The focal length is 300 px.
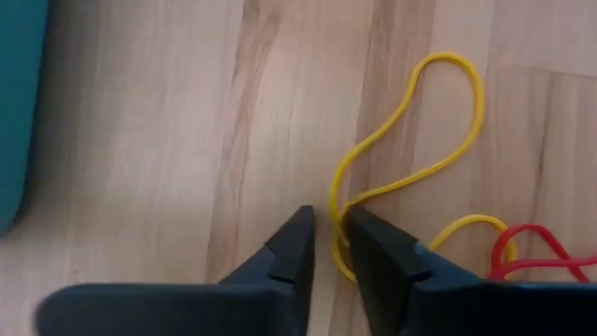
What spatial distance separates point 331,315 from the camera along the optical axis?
0.356ft

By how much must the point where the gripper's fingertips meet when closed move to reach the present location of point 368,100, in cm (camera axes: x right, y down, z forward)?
(1.5, -4.5, 0.1)

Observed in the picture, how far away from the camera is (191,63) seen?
10.7 cm

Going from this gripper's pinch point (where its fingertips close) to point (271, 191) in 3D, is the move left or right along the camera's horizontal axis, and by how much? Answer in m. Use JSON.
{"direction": "left", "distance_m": 0.020}

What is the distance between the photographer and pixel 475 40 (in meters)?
0.113

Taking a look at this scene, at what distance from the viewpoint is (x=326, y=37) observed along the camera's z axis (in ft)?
0.361

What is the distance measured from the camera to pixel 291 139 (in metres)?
0.109

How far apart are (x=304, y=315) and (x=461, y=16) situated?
0.388 ft

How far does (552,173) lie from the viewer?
0.114 meters

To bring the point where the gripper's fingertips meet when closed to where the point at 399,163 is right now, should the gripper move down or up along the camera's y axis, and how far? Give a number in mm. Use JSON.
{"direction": "up", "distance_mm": 22}

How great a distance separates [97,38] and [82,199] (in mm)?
57

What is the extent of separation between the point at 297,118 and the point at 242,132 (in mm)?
20

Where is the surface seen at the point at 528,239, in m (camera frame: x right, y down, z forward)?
(0.086, 0.026, 0.113)

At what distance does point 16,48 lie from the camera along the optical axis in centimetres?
8.9

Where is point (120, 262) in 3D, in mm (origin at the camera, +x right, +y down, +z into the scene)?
(-63, 32, 105)

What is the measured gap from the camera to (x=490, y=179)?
0.113m

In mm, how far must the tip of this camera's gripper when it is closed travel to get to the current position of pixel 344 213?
7

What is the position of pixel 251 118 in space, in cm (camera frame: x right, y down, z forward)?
(-1.8, -1.9, 10.8)

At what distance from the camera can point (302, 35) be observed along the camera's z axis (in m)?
0.110

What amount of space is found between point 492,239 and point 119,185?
0.448ft

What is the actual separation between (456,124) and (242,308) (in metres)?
0.106

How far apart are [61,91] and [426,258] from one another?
5.00 inches
